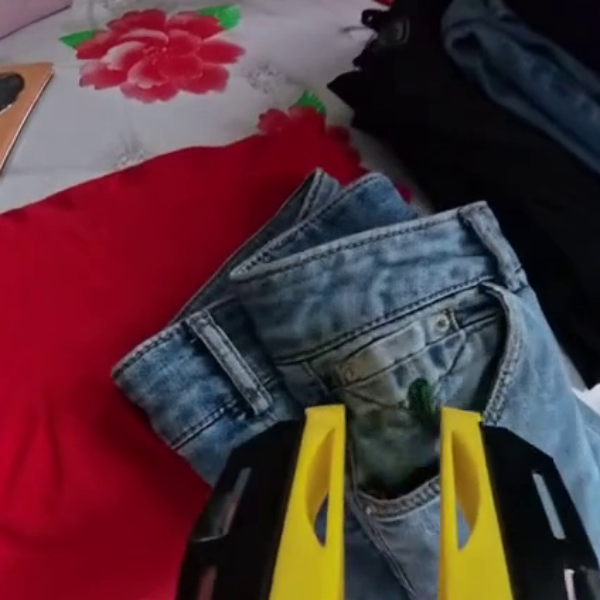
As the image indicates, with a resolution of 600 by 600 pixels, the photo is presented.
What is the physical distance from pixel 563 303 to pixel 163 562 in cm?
35.3

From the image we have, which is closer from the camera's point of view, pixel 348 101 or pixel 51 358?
pixel 51 358

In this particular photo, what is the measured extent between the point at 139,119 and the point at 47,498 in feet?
0.830

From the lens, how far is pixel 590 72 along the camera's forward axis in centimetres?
22.8

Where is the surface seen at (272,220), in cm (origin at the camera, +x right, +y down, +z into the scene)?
(-1.7, -4.8, 24.2)

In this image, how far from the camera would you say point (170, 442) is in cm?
16.8

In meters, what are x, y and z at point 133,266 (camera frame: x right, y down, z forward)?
(-0.092, -0.021, 0.218)

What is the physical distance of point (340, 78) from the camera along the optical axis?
0.284 metres

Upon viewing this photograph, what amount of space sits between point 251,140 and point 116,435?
19.4cm

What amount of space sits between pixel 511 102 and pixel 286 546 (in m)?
0.304

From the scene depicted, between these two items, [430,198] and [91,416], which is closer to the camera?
[91,416]

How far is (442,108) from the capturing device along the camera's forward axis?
0.848ft

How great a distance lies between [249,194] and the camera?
0.248m

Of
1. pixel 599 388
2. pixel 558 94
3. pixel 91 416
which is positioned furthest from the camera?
pixel 599 388

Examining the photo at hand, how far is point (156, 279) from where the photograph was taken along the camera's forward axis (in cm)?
21.8

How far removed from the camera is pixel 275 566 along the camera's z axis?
6.5 centimetres

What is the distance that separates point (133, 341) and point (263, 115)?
20.5 centimetres

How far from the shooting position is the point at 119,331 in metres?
0.202

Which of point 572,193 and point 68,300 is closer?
point 68,300

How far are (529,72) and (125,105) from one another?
287mm

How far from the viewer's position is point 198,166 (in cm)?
25.1

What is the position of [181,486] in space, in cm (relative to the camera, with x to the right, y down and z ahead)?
(-6.2, 8.6, 17.9)

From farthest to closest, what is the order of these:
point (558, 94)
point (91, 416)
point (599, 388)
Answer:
1. point (599, 388)
2. point (558, 94)
3. point (91, 416)
